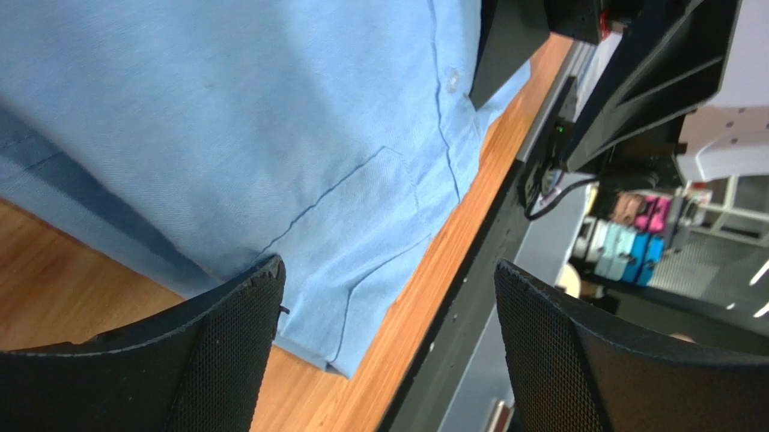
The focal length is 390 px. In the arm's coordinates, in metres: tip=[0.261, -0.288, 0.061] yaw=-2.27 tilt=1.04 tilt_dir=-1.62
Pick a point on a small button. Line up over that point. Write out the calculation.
Small button: at (452, 78)
Spot straight below the gripper: (320, 246)
Error right in the image: about 0.105 m
Error up in the image: about 0.071 m
Image right, in the arm's axes = (cos(yaw), sin(yaw)) = (cos(-2.27), sin(-2.27)) = (-0.644, -0.765)
Image up, in the arm's axes = (-sin(yaw), cos(yaw)) = (0.765, -0.644)
Move = error right * image right + error up * image up = 0.105 * (-0.644, -0.765) + 0.071 * (0.765, -0.644) = (-0.013, -0.126) m
Target = tip + move = (0.261, -0.288) + (-0.013, -0.126) = (0.248, -0.414) m
Length of the move = sqrt((-0.013)^2 + (-0.126)^2) = 0.127 m
Lined up already (within 0.02 m)? 0.127 >= 0.02, so no
